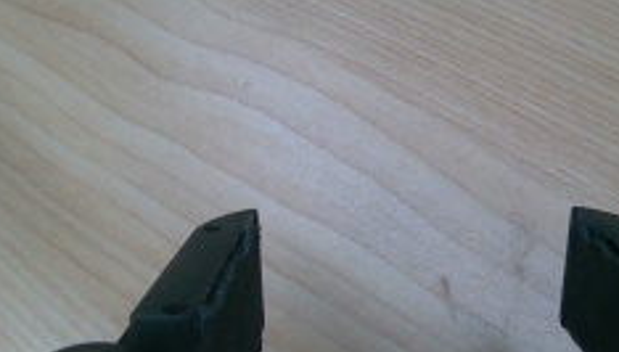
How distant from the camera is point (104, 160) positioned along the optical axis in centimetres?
14.9

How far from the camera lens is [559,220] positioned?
12.9 centimetres

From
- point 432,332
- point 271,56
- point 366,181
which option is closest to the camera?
point 432,332

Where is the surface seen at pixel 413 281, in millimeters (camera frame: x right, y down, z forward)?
(23, 23, 125)

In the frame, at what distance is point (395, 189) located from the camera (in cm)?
13.8

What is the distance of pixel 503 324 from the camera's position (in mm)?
118

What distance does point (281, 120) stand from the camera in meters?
0.15

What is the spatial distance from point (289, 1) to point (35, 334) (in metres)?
0.11

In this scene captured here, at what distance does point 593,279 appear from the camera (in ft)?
0.27

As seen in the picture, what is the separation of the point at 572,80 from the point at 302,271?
0.292ft

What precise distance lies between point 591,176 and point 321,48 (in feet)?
0.26

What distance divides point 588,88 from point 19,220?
0.15 metres

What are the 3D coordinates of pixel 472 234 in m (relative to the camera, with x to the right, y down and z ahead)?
(0.038, 0.013, 0.130)

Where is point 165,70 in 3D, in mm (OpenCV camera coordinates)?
(-39, -29, 163)

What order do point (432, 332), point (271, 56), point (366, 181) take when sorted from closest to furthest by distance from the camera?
point (432, 332) < point (366, 181) < point (271, 56)

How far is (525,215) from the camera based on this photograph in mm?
131

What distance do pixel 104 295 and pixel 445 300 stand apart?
0.07 m

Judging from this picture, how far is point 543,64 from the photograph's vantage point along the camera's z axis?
15.4 centimetres

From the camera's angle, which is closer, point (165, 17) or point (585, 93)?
point (585, 93)

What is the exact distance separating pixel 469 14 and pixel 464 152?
4.8cm

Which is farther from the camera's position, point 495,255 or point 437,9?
point 437,9

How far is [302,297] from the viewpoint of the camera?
0.411 feet

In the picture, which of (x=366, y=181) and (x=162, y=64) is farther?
(x=162, y=64)
